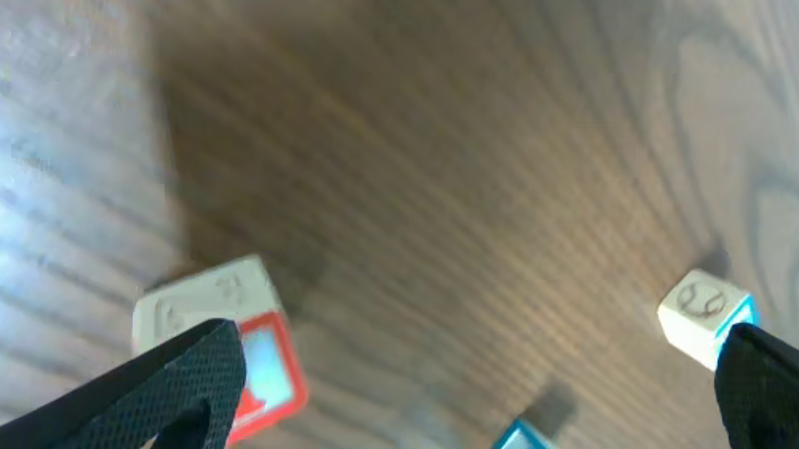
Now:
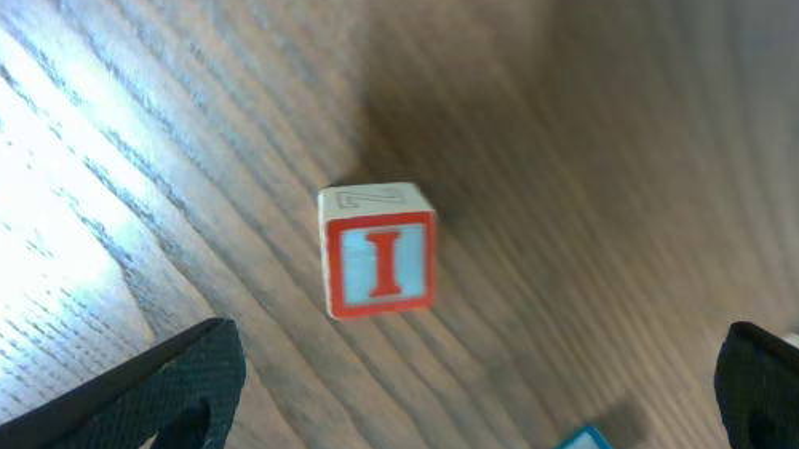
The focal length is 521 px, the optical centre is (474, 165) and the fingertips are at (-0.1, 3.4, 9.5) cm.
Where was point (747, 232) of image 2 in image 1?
[636, 190]
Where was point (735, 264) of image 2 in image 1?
[630, 224]
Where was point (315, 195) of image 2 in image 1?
[130, 313]
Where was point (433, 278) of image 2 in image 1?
[300, 375]
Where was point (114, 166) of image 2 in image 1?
out of view
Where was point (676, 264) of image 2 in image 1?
[573, 244]
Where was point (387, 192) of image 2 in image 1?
[221, 287]
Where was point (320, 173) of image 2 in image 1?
[130, 279]
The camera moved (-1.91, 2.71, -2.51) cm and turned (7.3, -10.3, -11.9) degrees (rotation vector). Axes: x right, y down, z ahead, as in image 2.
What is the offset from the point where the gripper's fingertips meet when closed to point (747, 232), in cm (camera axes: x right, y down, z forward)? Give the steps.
Same point in image 1: (636, 190)
Lens distortion: small
Corrected for the turn = (636, 190) rotated by (-7.3, 10.3, 11.9) degrees = (733, 308)
Parallax in y = 308 - 232 = 76 px
Pixels from centre = 308 - 165 = 143 px
Depth = (focal length * move down - pixels from centre * move ahead) / parallax = (521 * 2.71 - 143 * (-2.51)) / 76 = (1411.91 - (-358.93)) / 76 = 1770.84 / 76 = 23.3 cm
Right of the camera = (x - centre x) * depth / focal length = (747 - 474) * 23.3 / 521 = 12.2 cm
Down from the camera = (y - centre y) * depth / focal length = (232 - 165) * 23.3 / 521 = 3.0 cm
From the fingertips = (right, down, depth) - fingertips = (12.2, 3.0, 23.3) - (-0.1, 3.4, 9.5) = (12.3, -0.4, 13.8) cm
Between the fingers? no
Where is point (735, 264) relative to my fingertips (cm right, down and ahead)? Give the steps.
Same point in image 1: (630, 224)
Lens distortion: small
Corrected for the turn = (630, 224) rotated by (-7.3, 10.3, 11.9) degrees = (720, 344)
Parallax in y = 344 - 264 = 80 px
Pixels from centre = 344 - 165 = 179 px
Depth = (focal length * move down - pixels from centre * move ahead) / parallax = (521 * 2.71 - 179 * (-2.51)) / 80 = (1411.91 - (-449.29)) / 80 = 1861.2 / 80 = 23.3 cm
Right of the camera = (x - centre x) * depth / focal length = (735 - 474) * 23.3 / 521 = 11.7 cm
Down from the camera = (y - centre y) * depth / focal length = (264 - 165) * 23.3 / 521 = 4.4 cm
From the fingertips = (right, down, depth) - fingertips = (11.7, 4.4, 23.3) - (-0.1, 3.4, 9.5) = (11.8, 1.0, 13.8) cm
Between the fingers? no
